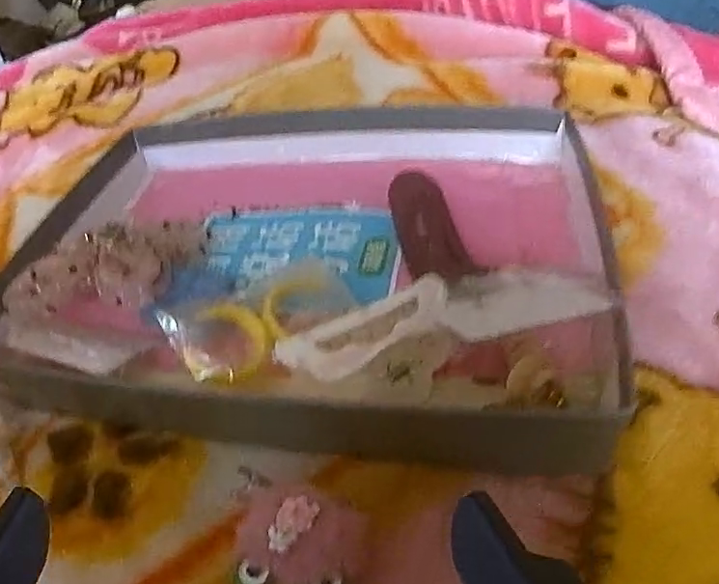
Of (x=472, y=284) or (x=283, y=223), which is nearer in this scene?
(x=472, y=284)

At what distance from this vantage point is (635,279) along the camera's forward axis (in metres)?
0.273

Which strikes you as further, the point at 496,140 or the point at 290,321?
the point at 496,140

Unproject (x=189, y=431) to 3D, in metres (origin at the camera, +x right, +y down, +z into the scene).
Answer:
(-0.068, 0.057, 0.229)

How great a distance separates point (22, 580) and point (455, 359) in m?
0.194

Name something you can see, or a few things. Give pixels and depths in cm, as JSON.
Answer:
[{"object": "pink clip", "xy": [289, 560], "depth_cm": 16.2}]

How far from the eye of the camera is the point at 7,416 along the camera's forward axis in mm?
233

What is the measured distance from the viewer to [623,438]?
0.209 meters

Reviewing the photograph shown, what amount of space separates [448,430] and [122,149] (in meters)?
0.315

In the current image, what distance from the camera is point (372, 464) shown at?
8.47 inches

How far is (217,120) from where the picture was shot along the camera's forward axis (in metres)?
0.389

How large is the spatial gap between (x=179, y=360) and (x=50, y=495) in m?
0.088

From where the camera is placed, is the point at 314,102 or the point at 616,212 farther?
the point at 314,102

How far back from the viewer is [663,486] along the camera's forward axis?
0.189 meters

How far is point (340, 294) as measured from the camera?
0.272 m

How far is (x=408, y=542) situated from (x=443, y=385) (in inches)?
2.79

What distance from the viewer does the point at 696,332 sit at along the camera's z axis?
0.790 ft

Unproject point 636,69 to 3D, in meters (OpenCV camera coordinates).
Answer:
(0.231, -0.181, 0.421)
